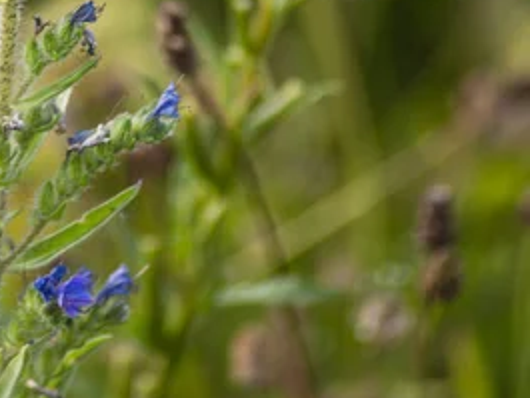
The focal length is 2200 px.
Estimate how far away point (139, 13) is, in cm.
95.2
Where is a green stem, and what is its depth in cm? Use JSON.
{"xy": [7, 23], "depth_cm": 50.0}
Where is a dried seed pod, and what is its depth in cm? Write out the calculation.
Pixel: (177, 39)
Opposite edges: (167, 3), (187, 77)
Size in pixels = sqrt((187 - 167)^2 + (77 - 3)^2) = 77 px
Physical size ≈ 2.1 cm
Distance from the camera = focal length * physical size / size in pixels = 2200 * 2.1 / 77 = 60.0 cm
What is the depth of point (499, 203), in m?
0.865
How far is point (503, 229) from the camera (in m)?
0.895
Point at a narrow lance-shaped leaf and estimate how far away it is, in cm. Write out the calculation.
Pixel: (75, 233)
Opposite edges: (13, 269), (141, 187)
Size in pixels = sqrt((141 - 13)^2 + (269 - 187)^2) = 152 px
Physical size ≈ 3.5 cm
Distance from the camera = focal length * physical size / size in pixels = 2200 * 3.5 / 152 = 50.7 cm
